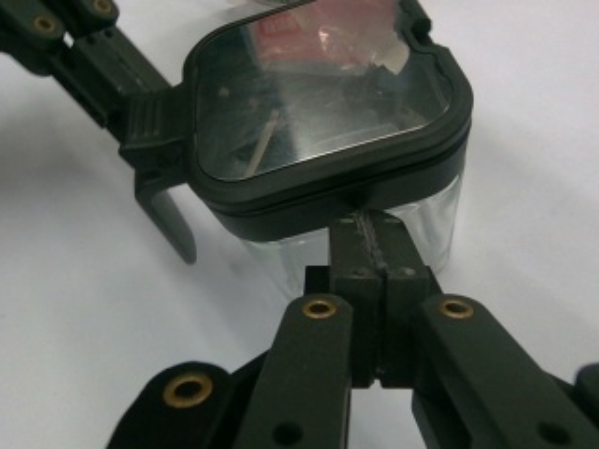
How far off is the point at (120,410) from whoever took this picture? about 16.9 centimetres
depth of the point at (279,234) about 10.1 centimetres
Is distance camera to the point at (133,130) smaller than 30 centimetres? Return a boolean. true
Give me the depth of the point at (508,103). about 19.5 centimetres
